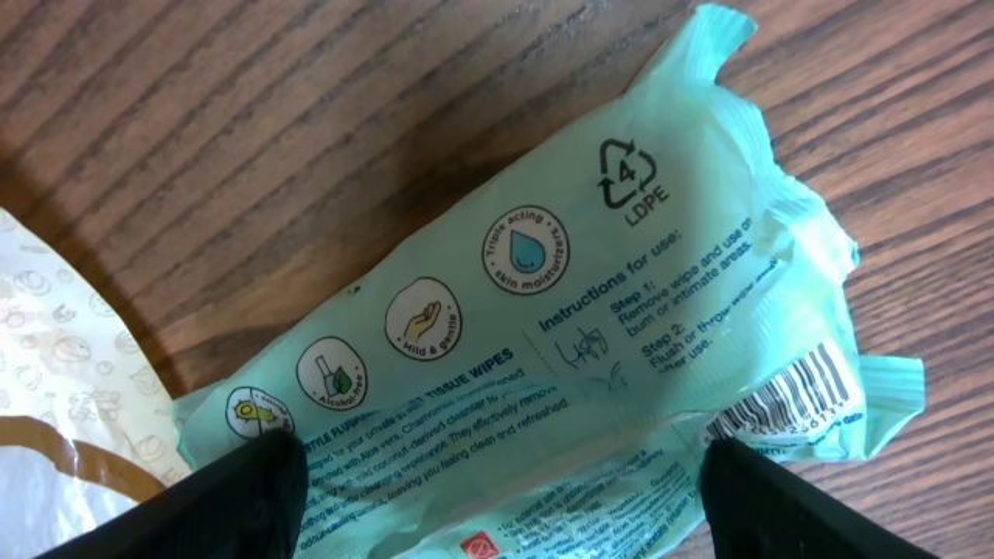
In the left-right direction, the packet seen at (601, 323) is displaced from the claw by 2 centimetres right.
